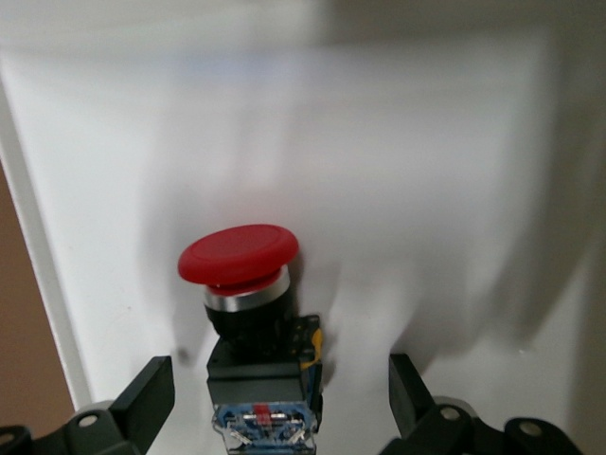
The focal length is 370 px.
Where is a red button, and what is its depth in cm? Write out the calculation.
Position in the image: (240, 255)
Edges: (178, 268), (298, 244)
Size in pixels = √((298 − 178)² + (268 − 244)²) = 122 px
Real size ≈ 3.9 cm
Depth = focal length × real size ÷ size in pixels = 370 × 3.9 ÷ 122 = 11.8 cm
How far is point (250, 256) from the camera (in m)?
0.113
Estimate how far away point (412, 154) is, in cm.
12.1
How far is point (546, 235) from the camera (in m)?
0.124
